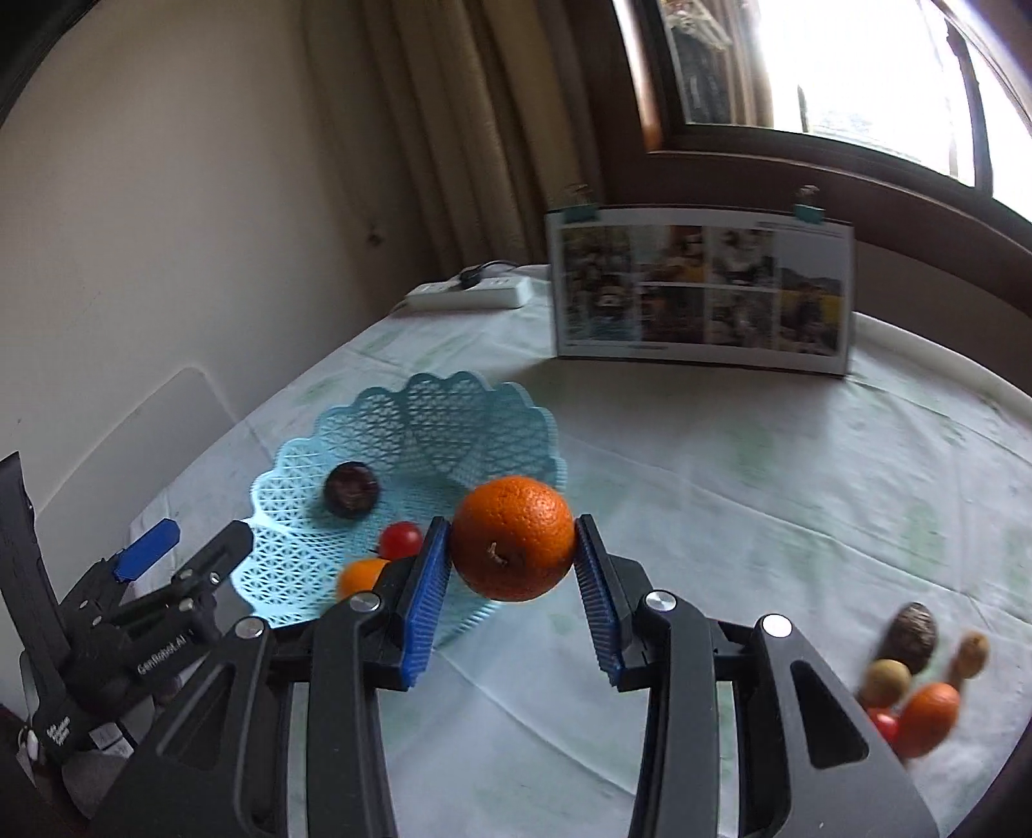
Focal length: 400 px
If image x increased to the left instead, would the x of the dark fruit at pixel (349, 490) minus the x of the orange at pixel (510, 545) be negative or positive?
positive

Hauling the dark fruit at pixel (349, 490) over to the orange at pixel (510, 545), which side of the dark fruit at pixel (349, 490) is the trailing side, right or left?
left

